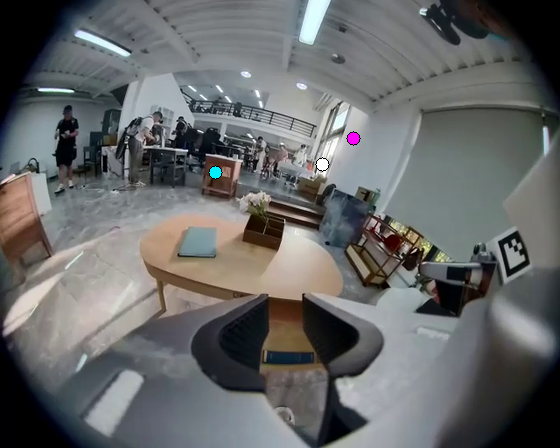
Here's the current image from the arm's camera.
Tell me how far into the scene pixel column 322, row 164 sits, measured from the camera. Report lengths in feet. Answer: 13.4 ft.
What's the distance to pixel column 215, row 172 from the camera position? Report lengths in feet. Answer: 6.9 ft.
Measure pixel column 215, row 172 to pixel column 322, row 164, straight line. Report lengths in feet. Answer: 11.2 ft.
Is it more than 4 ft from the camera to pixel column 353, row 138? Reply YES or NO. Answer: YES.
